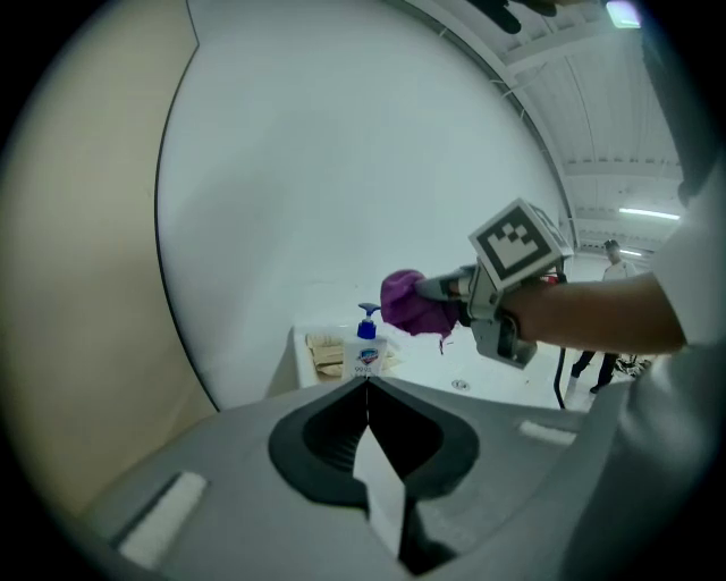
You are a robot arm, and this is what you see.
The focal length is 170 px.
<question>What's the range from the camera to the pump at x=364, y=329?</question>
<answer>10.7 inches</answer>
<question>Is point x=483, y=385 in front of the cloth at x=411, y=303, as seen from the camera?</question>
<answer>no</answer>
<question>What's the z-distance of point x=439, y=396 from the camera?</question>
<answer>3.0 inches</answer>
<question>How far would I have to move to get from the cloth at x=411, y=303 to the pump at x=364, y=329 in a straight line?</question>
<answer>3.3 inches</answer>
<question>Is it more than 32 inches from the camera to point x=364, y=228?</question>
<answer>no</answer>
<question>Quick one: depth of point x=311, y=258?</question>
<answer>17.3 inches</answer>
<question>Which is the closer of the two, point x=441, y=185 or point x=236, y=365?</question>
<answer>point x=236, y=365</answer>
<question>How far do you reckon point x=441, y=185 is from point x=311, y=258?</question>
<answer>22.3 inches</answer>
